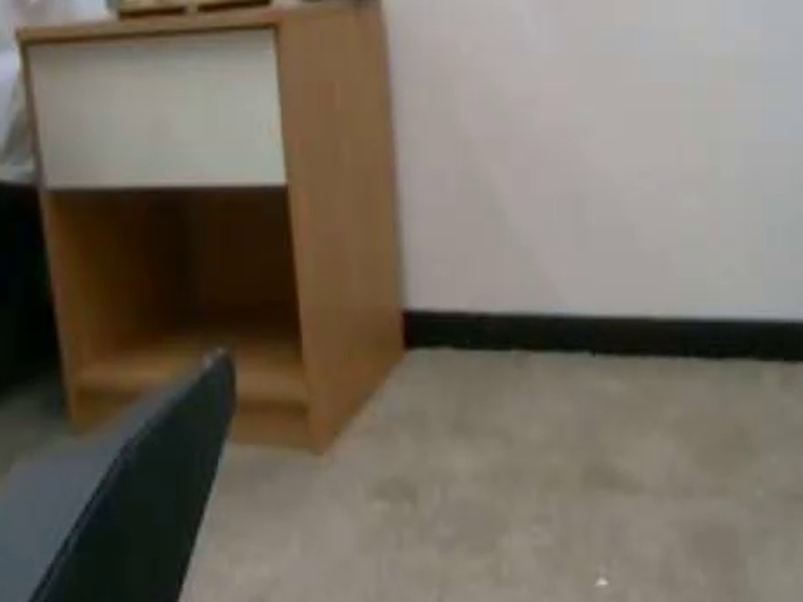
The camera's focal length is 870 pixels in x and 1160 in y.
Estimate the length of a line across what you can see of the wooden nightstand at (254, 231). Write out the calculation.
True span ≈ 48.6 cm
Edges: (47, 249), (395, 220)
Apparent span = √((395 − 47)² + (249 − 220)²) = 349 px
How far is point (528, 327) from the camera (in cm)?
137.7
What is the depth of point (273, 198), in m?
1.402
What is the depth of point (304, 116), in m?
1.097
